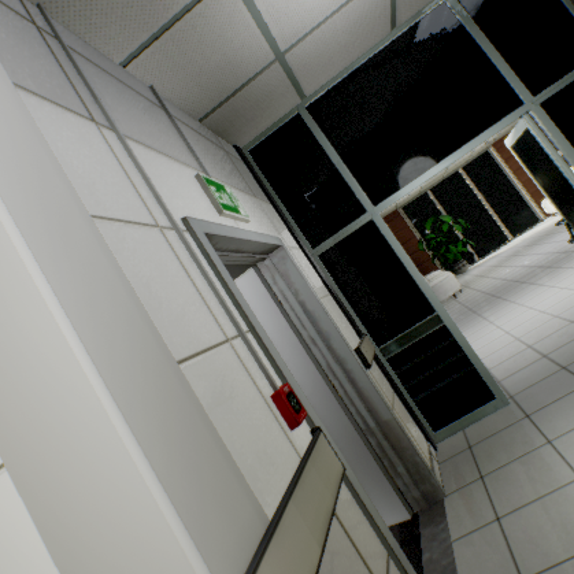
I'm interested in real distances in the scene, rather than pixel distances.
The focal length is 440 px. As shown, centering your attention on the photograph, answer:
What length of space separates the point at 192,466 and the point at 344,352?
7.54 feet

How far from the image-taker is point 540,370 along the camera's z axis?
13.1 feet

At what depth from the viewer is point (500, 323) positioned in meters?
6.27

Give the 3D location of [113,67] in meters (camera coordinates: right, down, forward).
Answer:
(-0.93, -1.18, 2.30)

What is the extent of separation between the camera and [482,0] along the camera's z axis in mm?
3668

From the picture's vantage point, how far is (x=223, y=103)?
3.37m

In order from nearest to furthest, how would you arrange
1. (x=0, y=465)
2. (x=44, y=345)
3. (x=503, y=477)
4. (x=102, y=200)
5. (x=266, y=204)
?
1. (x=44, y=345)
2. (x=0, y=465)
3. (x=102, y=200)
4. (x=503, y=477)
5. (x=266, y=204)

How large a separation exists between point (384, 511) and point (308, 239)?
7.60 ft

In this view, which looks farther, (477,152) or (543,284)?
(477,152)

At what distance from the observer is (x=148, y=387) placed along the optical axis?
103 centimetres

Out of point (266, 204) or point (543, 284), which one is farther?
point (543, 284)

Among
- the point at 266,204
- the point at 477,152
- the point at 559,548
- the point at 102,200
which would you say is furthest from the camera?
the point at 477,152

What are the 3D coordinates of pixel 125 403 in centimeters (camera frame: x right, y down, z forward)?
(-34, 24, 93)

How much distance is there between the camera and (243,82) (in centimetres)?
325

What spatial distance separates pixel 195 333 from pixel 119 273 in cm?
33

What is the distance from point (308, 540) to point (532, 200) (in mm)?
17034

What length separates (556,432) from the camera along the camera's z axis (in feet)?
9.72

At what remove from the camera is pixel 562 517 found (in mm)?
2260

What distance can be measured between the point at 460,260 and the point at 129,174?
49.1ft

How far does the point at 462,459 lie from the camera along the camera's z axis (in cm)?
342

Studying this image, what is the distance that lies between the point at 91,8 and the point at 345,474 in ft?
7.74

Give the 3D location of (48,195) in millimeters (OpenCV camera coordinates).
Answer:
(-605, -236, 1113)
